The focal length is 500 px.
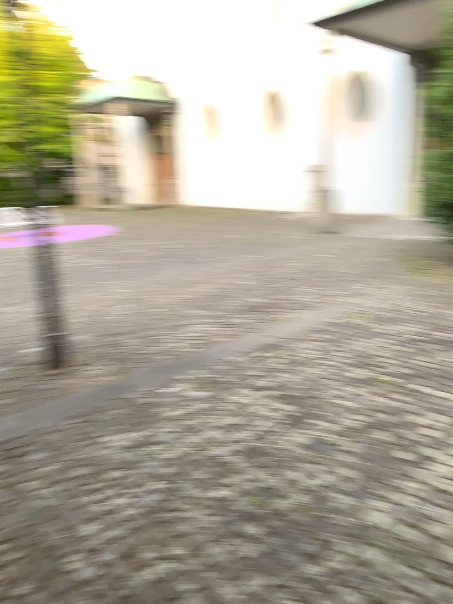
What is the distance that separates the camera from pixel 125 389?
3740mm

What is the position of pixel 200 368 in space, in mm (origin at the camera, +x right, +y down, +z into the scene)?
(-218, 550, 4074)

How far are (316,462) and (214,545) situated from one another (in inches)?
30.1

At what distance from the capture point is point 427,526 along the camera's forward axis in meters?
2.10

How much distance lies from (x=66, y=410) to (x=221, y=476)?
139 centimetres

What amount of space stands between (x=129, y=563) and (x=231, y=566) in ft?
1.32

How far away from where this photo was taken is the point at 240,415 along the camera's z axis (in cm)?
319

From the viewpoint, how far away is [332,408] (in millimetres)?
3199

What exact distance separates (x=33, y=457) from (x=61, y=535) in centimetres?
79

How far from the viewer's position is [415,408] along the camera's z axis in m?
3.12

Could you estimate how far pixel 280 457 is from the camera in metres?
2.67

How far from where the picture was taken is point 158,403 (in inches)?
136

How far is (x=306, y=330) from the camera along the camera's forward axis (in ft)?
15.7

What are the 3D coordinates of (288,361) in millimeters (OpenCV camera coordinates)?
(489, 492, 4066)

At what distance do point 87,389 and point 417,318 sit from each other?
3.14 meters

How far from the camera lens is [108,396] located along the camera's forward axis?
3.61 metres

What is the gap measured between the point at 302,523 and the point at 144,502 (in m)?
0.75

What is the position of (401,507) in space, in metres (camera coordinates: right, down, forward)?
(0.77, 0.92, 2.22)
